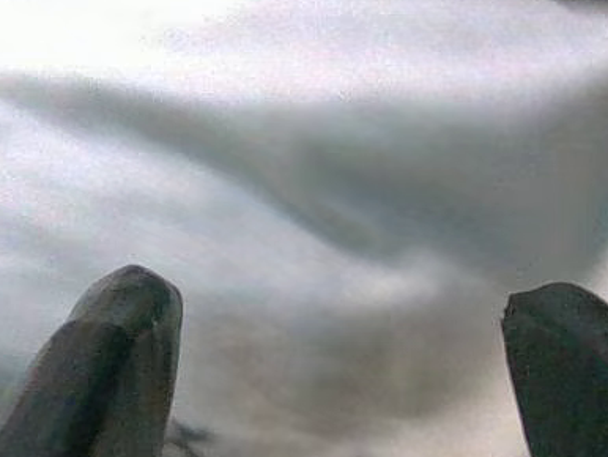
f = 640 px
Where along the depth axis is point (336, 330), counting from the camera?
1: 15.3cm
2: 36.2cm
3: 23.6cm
1
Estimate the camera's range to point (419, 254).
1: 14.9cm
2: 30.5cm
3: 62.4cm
1
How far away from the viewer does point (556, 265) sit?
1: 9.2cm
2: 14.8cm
2
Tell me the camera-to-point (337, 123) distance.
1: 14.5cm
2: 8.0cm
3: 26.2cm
1
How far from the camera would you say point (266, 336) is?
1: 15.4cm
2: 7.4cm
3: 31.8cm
1
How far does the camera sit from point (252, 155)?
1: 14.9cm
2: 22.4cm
1
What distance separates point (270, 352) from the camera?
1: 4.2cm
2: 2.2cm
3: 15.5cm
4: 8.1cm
3
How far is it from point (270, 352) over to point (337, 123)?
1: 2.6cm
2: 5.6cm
2
